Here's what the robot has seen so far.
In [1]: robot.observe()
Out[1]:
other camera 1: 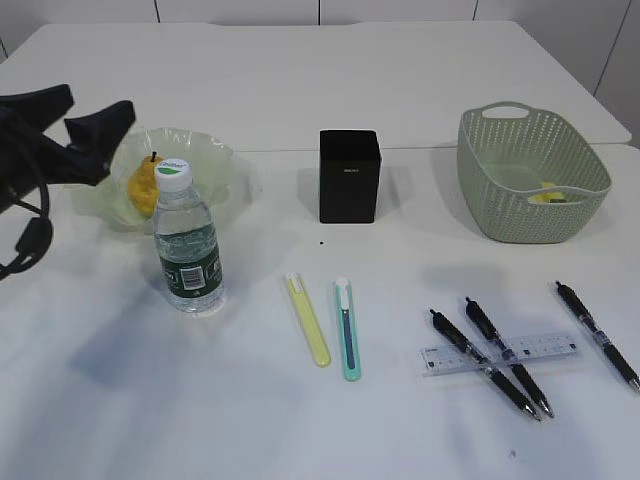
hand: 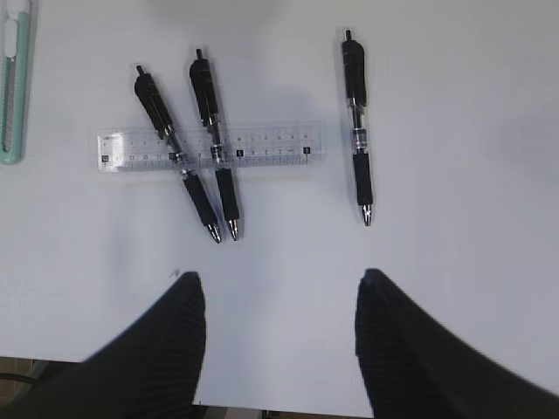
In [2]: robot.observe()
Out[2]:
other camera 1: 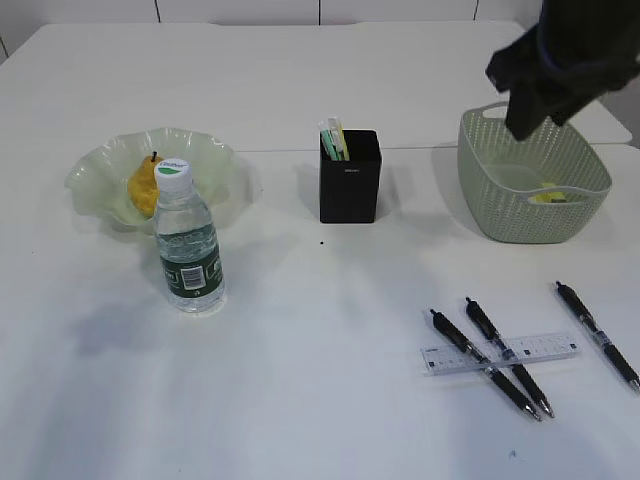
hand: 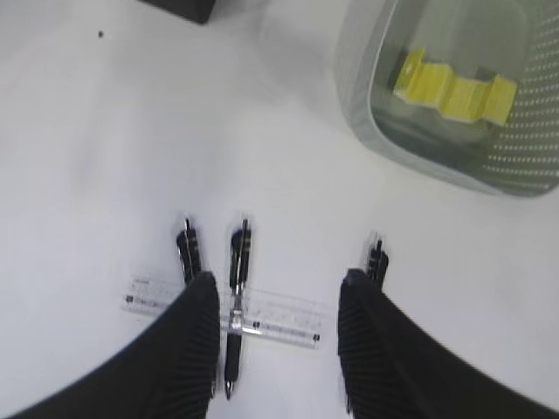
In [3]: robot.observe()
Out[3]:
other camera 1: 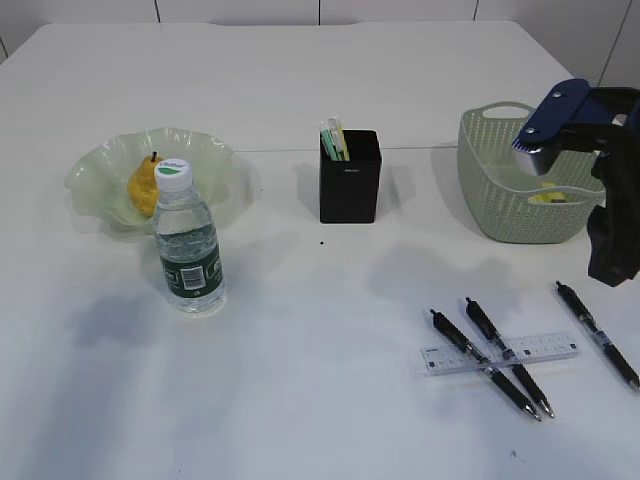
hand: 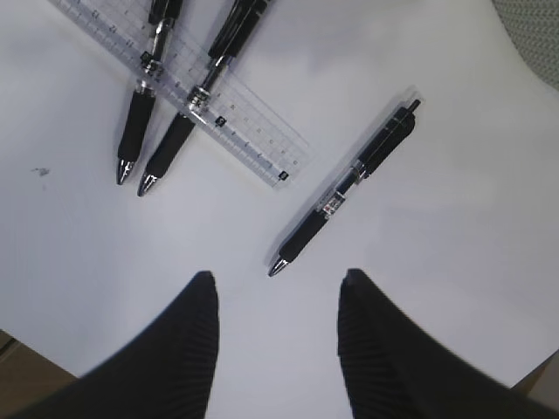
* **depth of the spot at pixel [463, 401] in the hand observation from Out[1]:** 6.2 cm
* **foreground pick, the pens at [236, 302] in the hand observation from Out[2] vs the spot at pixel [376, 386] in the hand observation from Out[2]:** the spot at pixel [376, 386] in the hand observation from Out[2]
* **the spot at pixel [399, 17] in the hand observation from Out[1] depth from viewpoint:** 32.7 cm
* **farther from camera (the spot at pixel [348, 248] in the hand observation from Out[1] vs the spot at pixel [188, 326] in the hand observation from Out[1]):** the spot at pixel [348, 248] in the hand observation from Out[1]
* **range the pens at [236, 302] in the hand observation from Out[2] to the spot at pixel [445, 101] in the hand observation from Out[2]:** 23.6 cm
